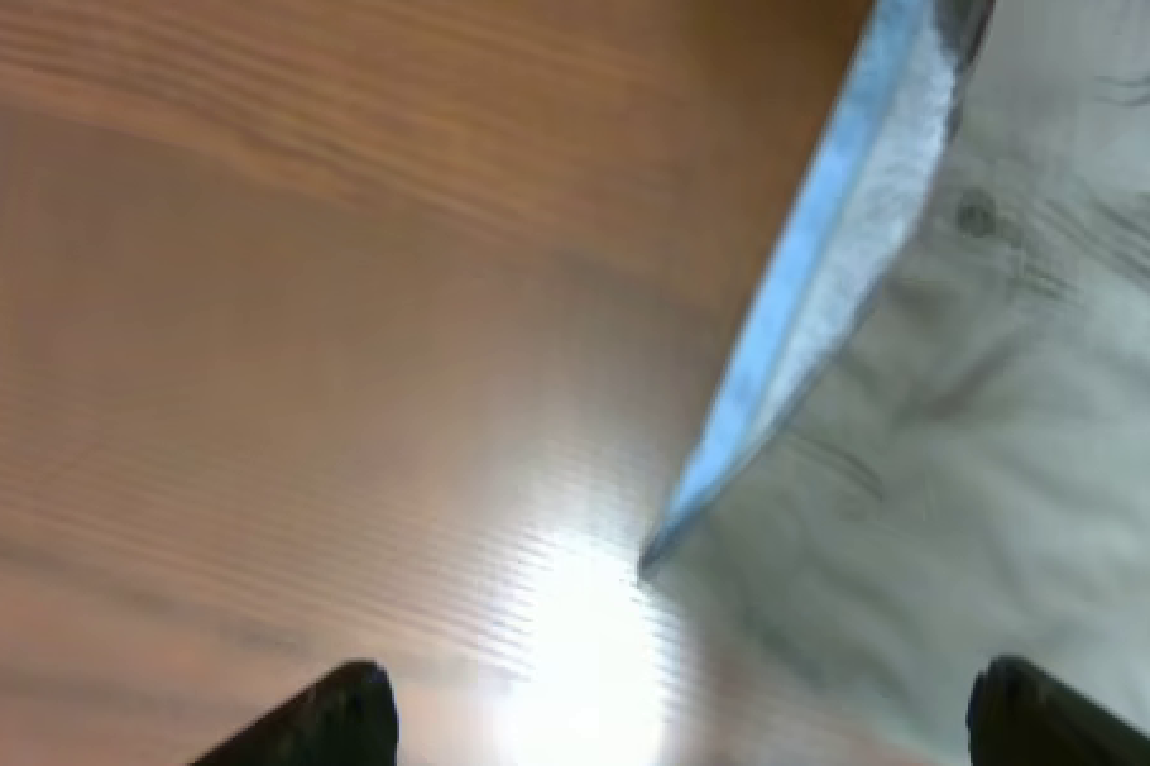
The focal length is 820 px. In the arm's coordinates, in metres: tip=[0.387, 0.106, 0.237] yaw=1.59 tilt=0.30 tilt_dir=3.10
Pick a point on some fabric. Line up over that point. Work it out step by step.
Fabric: at (1120, 471)
Spot straight below the gripper: (672, 402)
Error right in the image ≈ 0.188 m
Error up in the image ≈ -0.029 m
Image right, in the arm's axes = (cos(yaw), sin(yaw)) = (cos(1.59), sin(1.59)) = (-0.019, 1.000)
Image up, in the arm's axes = (-sin(yaw), cos(yaw)) = (-1.000, -0.019)
Move = error right × image right + error up × image up = 0.188 × (-0.019, 1.000) + (-0.029) × (-1.000, -0.019) = (0.025, 0.189) m
New position = tip + move = (0.387, 0.106) + (0.025, 0.189) = (0.412, 0.295) m
Length of the move = √(0.025² + 0.189²) = 0.191 m
Lined up before the move (within 0.02 m)? 0.191 ≥ 0.02, so no
